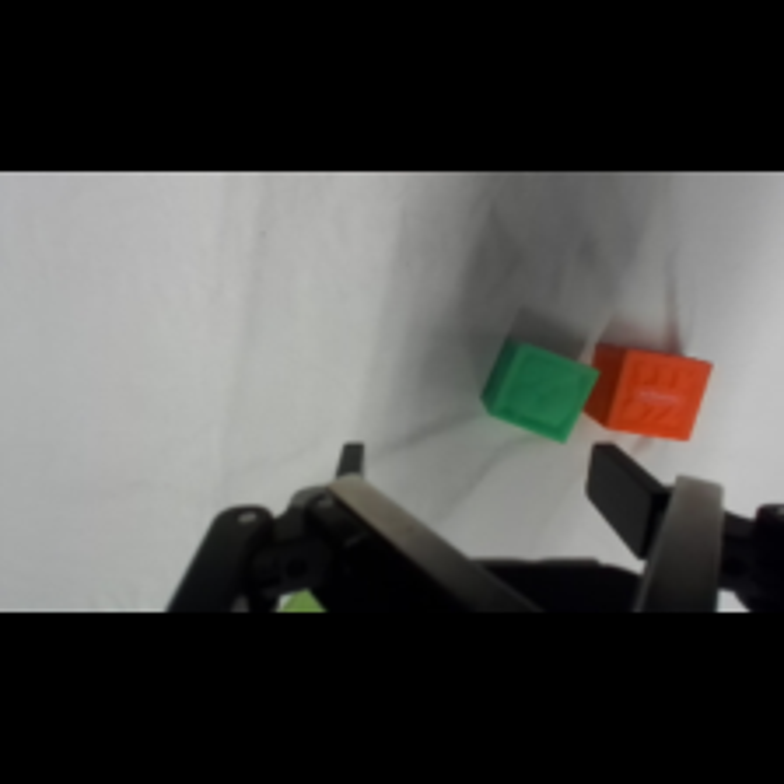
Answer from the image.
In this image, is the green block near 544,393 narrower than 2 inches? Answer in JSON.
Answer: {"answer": false}
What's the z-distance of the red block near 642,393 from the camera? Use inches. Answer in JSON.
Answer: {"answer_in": 11.3}
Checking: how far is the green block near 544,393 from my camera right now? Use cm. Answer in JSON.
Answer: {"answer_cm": 30.5}
